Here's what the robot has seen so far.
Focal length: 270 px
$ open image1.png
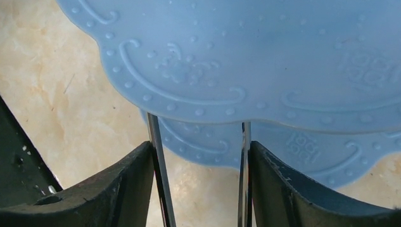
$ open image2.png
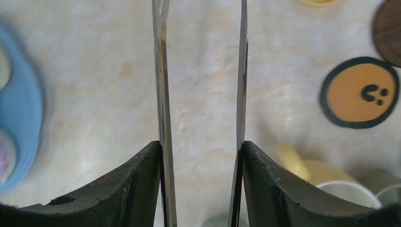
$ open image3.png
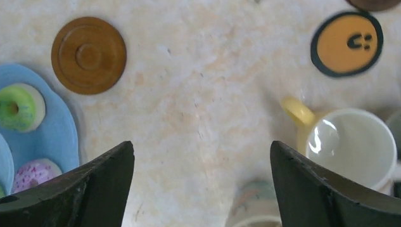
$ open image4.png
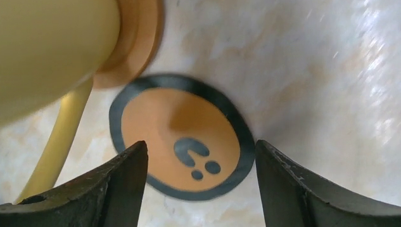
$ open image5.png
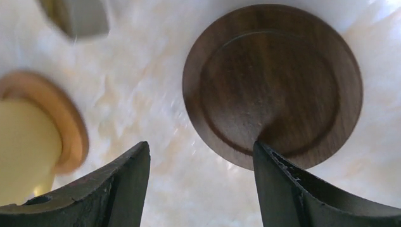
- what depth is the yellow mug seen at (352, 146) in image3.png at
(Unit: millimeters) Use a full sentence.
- Measured from the camera, the yellow mug seen at (352, 146) in image3.png is 316 mm away.
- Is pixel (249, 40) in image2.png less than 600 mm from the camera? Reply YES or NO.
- YES
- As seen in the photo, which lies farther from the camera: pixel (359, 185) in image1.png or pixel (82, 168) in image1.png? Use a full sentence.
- Of pixel (359, 185) in image1.png and pixel (82, 168) in image1.png, the one with the larger depth is pixel (82, 168) in image1.png.
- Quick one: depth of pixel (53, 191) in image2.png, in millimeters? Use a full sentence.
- The scene depth at pixel (53, 191) in image2.png is 365 mm.
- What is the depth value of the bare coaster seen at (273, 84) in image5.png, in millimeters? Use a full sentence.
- The z-distance from the camera to the bare coaster seen at (273, 84) in image5.png is 128 mm.
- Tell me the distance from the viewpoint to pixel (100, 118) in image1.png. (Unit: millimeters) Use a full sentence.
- The distance from the camera to pixel (100, 118) in image1.png is 230 mm.
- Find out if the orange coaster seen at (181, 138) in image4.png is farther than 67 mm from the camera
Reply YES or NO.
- YES
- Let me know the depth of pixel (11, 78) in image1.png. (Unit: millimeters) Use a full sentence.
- Pixel (11, 78) in image1.png lies at roughly 254 mm from the camera.
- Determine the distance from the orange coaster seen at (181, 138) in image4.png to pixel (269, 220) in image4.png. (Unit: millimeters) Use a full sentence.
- From the orange coaster seen at (181, 138) in image4.png to pixel (269, 220) in image4.png it is 67 mm.
